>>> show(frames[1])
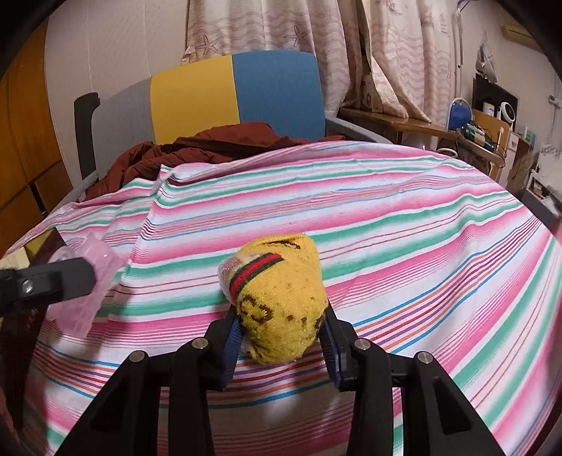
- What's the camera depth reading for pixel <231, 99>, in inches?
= 28.3
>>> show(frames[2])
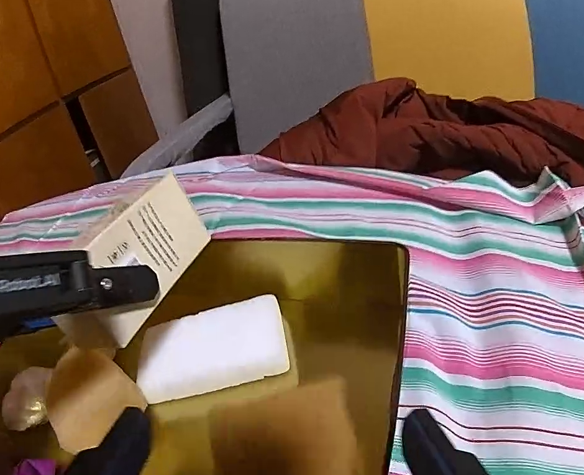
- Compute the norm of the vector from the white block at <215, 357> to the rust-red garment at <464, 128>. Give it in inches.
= 16.1
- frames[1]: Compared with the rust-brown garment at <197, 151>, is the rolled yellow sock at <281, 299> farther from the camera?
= nope
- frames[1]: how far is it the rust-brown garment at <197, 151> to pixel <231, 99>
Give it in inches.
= 17.9
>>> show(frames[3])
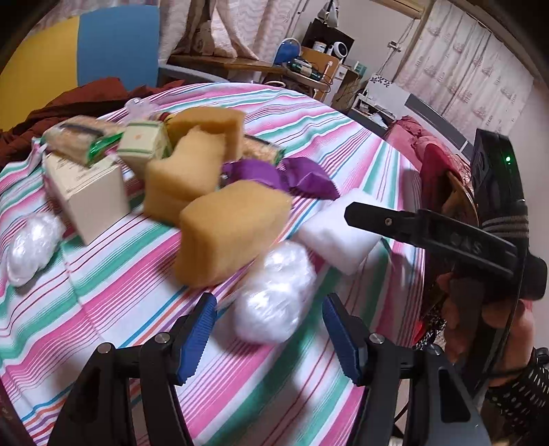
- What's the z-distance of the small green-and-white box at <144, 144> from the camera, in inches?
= 4.6
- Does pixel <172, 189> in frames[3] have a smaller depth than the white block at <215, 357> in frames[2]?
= yep
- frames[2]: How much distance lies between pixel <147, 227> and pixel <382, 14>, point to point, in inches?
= 31.8
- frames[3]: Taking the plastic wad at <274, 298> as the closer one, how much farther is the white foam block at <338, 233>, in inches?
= 2.2
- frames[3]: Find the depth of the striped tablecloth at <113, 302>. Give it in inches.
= 4.2
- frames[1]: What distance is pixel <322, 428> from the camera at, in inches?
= 3.3
